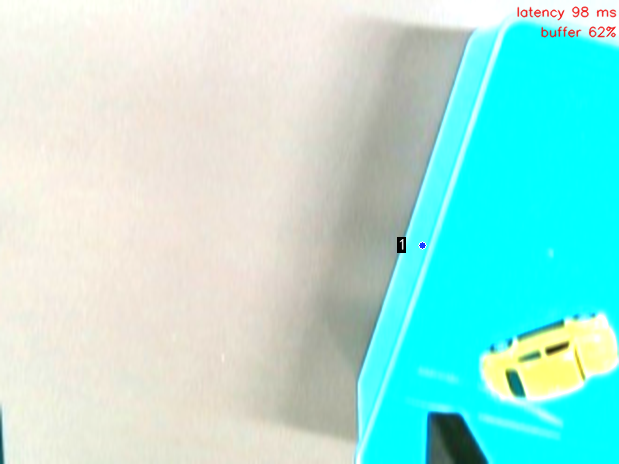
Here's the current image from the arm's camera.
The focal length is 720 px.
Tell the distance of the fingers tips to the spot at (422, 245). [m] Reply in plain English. It's 0.316 m.
